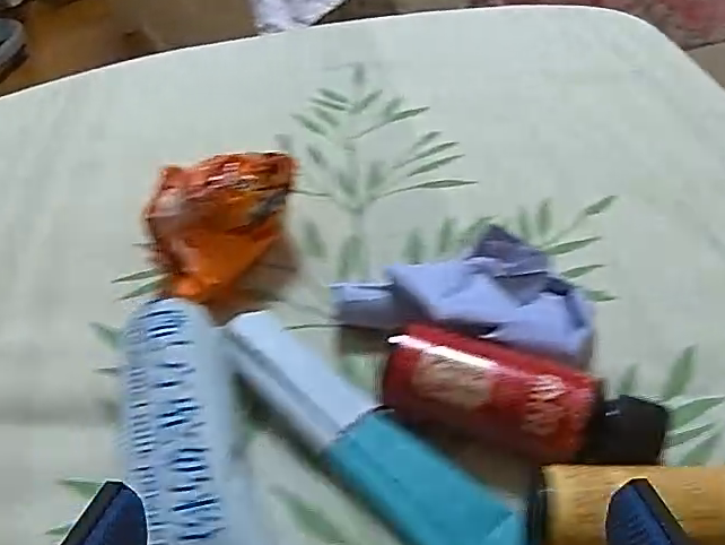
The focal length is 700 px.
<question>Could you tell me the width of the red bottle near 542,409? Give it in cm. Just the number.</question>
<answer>2.3</answer>
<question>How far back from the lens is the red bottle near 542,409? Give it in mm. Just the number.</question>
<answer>155</answer>
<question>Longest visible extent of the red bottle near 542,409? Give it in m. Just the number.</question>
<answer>0.068</answer>
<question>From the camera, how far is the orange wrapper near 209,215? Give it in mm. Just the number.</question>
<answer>193</answer>
